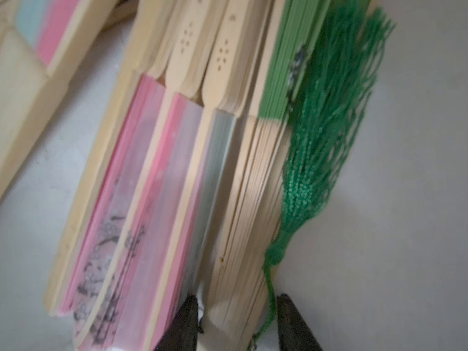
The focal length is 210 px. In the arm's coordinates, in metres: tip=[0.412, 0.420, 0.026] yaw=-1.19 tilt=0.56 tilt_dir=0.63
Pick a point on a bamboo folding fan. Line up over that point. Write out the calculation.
Bamboo folding fan: at (238, 259)
Spot straight below the gripper: (240, 306)
Gap right in the image ≈ 0.000 m
Gap up in the image ≈ 0.022 m
Image right, in the arm's axes = (cos(yaw), sin(yaw)) = (cos(-1.19), sin(-1.19)) = (0.372, -0.928)
Image up, in the arm's axes = (-sin(yaw), cos(yaw)) = (0.928, 0.372)
Move = gap right × image right + gap up × image up = 0.000 × (0.372, -0.928) + 0.022 × (0.928, 0.372) = (0.020, 0.008) m
New position = tip + move = (0.412, 0.420) + (0.020, 0.008) = (0.432, 0.428) m
Length of the move = √(0.020² + 0.008²) = 0.022 m
Already lined up (within 0.02 m)? 0.022 ≥ 0.02, so no
